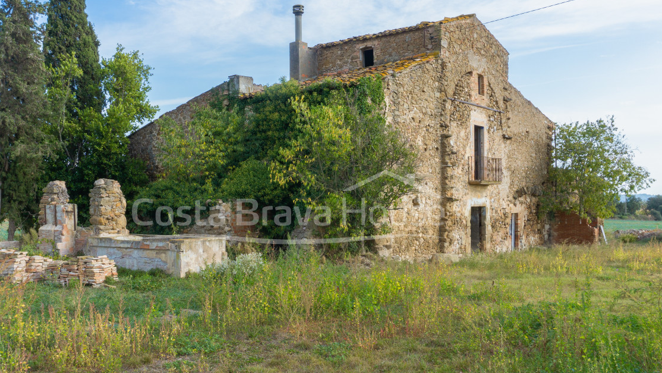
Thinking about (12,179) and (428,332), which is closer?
(428,332)

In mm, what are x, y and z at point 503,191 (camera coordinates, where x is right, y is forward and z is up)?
(6095, 18041, -191)

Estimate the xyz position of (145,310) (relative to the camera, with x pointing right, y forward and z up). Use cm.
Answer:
(-255, 646, -170)

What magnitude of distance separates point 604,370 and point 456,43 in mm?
12724

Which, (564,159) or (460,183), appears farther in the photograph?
(564,159)

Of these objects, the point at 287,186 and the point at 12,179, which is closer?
the point at 287,186

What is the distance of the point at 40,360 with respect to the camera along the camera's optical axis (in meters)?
4.64

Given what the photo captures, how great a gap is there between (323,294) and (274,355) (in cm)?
201

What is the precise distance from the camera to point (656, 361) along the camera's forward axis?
4.42m

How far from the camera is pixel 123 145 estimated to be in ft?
58.2

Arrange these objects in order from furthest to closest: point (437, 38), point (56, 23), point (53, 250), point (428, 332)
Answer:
point (56, 23)
point (437, 38)
point (53, 250)
point (428, 332)

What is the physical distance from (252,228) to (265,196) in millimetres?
962

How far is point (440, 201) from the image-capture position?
1485cm

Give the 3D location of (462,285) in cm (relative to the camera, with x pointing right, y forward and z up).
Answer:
(226, 864, -172)

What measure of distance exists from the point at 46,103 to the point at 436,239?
1388 centimetres

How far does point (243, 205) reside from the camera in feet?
41.4

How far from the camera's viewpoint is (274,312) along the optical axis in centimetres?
688

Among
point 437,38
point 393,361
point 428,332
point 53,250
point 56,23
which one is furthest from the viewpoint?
point 56,23

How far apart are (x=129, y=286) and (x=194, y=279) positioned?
3.83ft

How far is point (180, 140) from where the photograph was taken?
14.5 metres

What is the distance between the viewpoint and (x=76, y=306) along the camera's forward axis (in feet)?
21.1

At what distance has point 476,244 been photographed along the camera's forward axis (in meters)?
17.0

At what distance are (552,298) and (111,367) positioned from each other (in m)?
6.64
